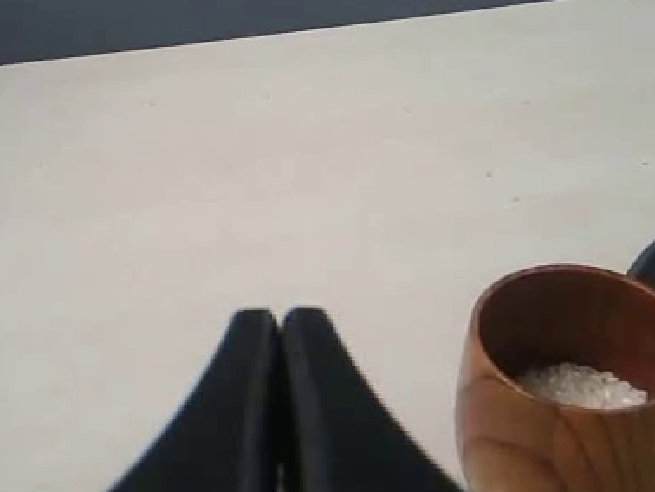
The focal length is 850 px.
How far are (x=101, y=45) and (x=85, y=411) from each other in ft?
2.081

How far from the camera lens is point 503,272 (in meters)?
0.425

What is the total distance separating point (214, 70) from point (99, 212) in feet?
0.629

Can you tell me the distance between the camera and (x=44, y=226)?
1.576 ft

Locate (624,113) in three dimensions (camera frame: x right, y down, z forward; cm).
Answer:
(18.4, -8.3, 54.1)

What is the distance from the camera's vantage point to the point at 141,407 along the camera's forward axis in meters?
0.367

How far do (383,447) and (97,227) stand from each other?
41.6 centimetres

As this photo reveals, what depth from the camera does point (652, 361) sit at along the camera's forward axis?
0.992 ft

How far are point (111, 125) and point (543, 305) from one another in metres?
0.359

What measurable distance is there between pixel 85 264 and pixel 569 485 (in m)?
0.277

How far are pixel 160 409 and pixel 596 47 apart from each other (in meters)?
0.423

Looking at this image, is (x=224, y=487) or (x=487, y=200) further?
(x=487, y=200)

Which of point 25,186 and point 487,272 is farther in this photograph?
point 25,186

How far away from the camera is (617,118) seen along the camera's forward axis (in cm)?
53.7

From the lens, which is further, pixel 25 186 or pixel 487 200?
pixel 25 186

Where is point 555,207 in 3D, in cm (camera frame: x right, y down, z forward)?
(12.1, -2.2, 46.6)

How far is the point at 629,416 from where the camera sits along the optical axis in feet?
0.824

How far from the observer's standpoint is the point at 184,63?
64.8cm

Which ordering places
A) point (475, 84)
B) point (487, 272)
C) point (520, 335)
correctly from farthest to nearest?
point (475, 84)
point (487, 272)
point (520, 335)

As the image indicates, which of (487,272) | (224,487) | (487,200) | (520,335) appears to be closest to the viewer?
(224,487)

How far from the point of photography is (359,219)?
18.44 inches

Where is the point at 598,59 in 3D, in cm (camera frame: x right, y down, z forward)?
(18.9, -13.1, 60.2)

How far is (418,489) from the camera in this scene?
0.077 meters
